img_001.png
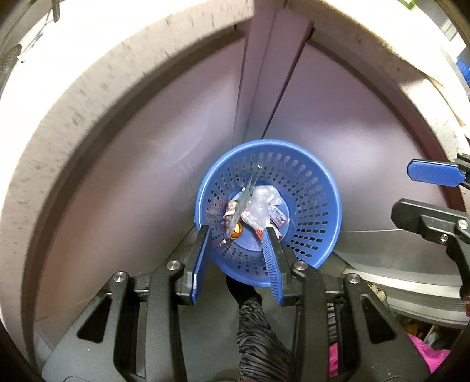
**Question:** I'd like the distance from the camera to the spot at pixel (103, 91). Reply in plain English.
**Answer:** It's about 6 cm away.

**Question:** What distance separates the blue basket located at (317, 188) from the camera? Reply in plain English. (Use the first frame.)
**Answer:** 34 cm, roughly.

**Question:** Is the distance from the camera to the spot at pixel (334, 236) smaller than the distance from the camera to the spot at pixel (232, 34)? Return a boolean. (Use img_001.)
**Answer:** false

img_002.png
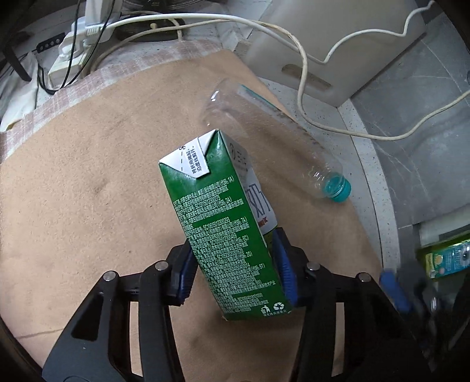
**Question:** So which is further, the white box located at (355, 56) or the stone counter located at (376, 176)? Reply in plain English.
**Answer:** The stone counter is more distant.

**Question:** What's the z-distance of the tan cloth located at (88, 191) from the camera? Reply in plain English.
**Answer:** It's 11 cm away.

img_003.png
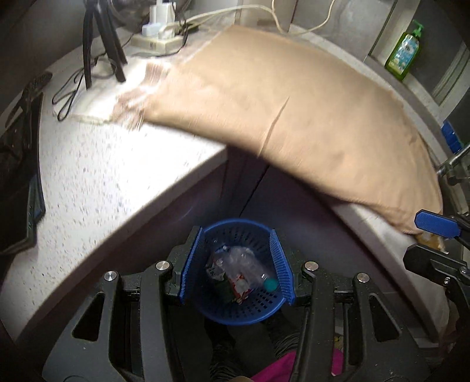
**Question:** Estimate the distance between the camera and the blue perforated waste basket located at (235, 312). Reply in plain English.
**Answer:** I'd say 38 cm.

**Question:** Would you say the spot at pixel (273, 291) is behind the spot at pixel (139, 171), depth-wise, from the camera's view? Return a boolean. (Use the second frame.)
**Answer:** false

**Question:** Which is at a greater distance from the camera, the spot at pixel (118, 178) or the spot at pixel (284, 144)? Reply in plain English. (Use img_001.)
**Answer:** The spot at pixel (284, 144) is further away.

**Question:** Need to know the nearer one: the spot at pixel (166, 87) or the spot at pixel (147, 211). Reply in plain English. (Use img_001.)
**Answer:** The spot at pixel (166, 87) is in front.

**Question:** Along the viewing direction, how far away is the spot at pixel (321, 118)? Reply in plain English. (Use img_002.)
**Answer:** Somewhere near 31 cm.

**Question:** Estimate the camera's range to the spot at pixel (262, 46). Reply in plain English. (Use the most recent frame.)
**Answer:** About 33 cm.

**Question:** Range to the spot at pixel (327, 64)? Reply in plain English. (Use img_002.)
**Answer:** Its depth is about 24 cm.

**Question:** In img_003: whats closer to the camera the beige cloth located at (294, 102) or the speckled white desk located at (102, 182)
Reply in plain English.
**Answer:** The speckled white desk, it seems.

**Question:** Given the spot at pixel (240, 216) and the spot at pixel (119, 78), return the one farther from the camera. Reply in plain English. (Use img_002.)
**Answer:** The spot at pixel (119, 78) is further.

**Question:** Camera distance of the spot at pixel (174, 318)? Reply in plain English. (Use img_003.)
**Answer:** It's roughly 69 cm from the lens.

